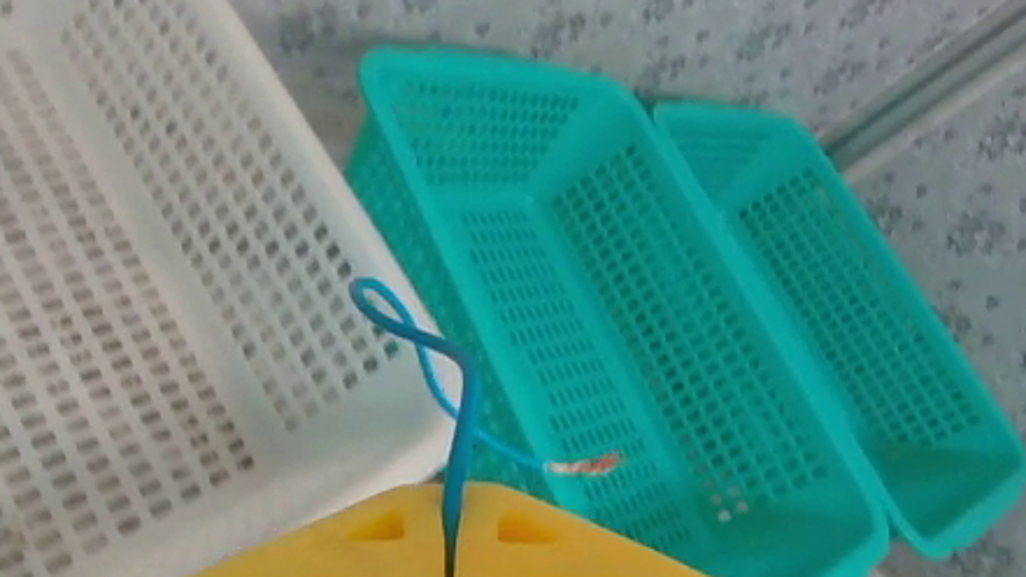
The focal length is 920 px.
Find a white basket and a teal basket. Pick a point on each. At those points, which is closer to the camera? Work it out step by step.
White basket: at (29, 350), depth ≈ 39.5 cm
Teal basket: at (948, 459), depth ≈ 73.0 cm
Depths: 39.5 < 73.0
Closer: white basket
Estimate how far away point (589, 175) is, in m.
0.67
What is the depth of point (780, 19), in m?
0.71
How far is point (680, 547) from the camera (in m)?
0.57
